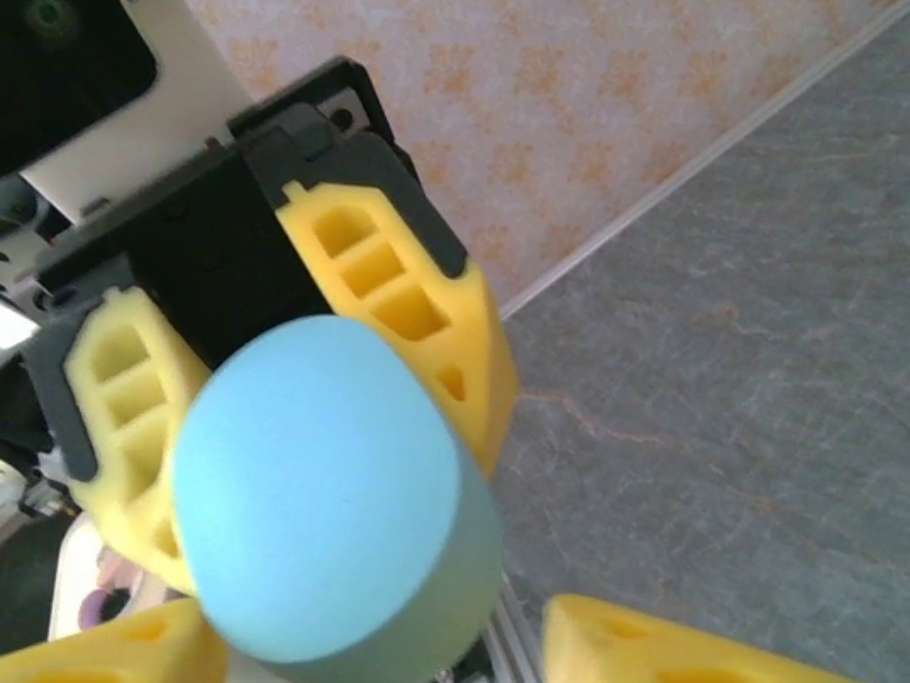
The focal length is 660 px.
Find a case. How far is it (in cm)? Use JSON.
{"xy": [321, 485], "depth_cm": 8.3}
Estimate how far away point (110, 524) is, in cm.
10.9
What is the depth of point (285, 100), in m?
0.152
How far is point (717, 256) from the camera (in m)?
0.590
